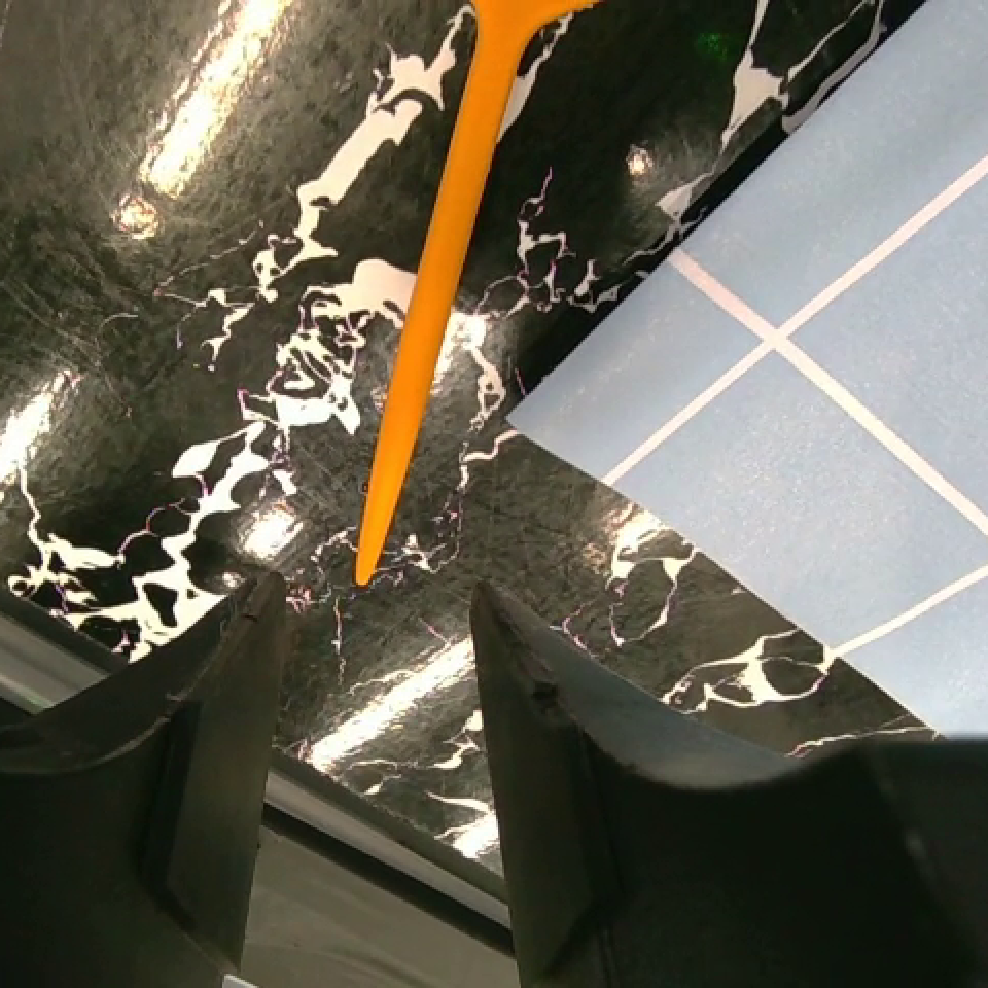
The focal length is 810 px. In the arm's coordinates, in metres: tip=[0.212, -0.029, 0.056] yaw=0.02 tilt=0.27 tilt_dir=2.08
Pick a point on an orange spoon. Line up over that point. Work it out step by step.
Orange spoon: at (464, 163)
Spot straight below the gripper: (405, 472)
Offset right in the image: about 0.008 m
Offset up in the image: about 0.069 m
Image right, in the arm's axes = (cos(yaw), sin(yaw)) = (cos(0.02), sin(0.02)) = (1.000, 0.020)
Image up, in the arm's axes = (-sin(yaw), cos(yaw)) = (-0.020, 1.000)
Move = offset right * image right + offset up * image up = 0.008 * (1.000, 0.020) + 0.069 * (-0.020, 1.000) = (0.007, 0.069) m
New position = tip + move = (0.212, -0.029) + (0.007, 0.069) = (0.219, 0.040) m
Distance to move = sqrt(0.007^2 + 0.069^2) = 0.069 m
Already lined up (within 0.02 m)? 0.069 >= 0.02, so no
